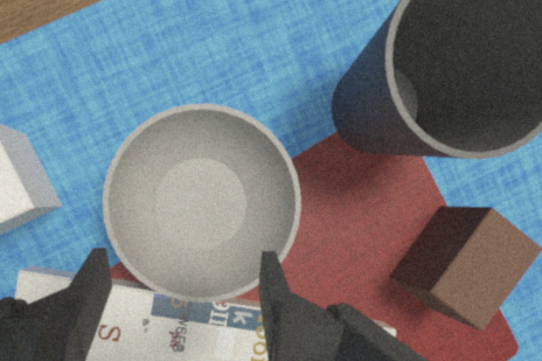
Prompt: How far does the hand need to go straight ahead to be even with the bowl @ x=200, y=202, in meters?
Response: 0.100 meters

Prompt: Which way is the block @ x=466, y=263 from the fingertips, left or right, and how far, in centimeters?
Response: right: 15.3 centimeters

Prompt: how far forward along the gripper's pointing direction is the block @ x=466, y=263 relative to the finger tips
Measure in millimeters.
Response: 60 millimeters

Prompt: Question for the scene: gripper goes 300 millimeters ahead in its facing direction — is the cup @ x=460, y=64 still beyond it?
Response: no

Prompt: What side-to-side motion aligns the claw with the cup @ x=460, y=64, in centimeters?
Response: right: 14.7 centimeters

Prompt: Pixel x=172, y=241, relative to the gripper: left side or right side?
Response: left

